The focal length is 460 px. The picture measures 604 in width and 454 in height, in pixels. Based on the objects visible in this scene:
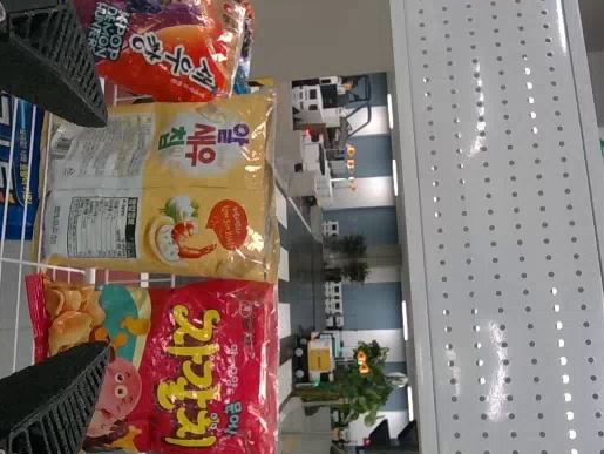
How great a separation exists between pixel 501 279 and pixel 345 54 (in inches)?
80.30

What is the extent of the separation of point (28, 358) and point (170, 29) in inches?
13.70

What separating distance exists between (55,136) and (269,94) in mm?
213

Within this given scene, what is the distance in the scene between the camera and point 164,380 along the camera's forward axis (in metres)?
0.395

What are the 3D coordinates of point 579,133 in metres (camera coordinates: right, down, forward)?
(0.272, -0.092, 0.459)

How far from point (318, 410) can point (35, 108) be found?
684.1 cm

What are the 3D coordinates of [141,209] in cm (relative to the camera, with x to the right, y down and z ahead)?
(-14.5, -1.6, 41.3)

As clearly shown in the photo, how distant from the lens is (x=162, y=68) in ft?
1.450

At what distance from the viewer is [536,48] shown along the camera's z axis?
0.474m

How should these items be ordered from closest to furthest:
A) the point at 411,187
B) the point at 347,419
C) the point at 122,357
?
the point at 122,357 → the point at 411,187 → the point at 347,419

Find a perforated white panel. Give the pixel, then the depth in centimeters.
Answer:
(507,236), 45.3 centimeters

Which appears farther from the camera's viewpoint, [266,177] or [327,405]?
[327,405]

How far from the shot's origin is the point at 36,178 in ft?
1.511

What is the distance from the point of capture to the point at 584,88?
0.464 m

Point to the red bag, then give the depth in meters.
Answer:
(171, 370), 0.398 meters

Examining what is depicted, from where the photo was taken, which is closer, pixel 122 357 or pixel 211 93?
pixel 122 357

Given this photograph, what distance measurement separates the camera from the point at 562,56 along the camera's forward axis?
47.1 centimetres

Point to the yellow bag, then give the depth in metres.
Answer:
[158,188], 0.417 metres

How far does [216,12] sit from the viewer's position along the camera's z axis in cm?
50.7

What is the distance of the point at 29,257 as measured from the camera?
0.459 meters
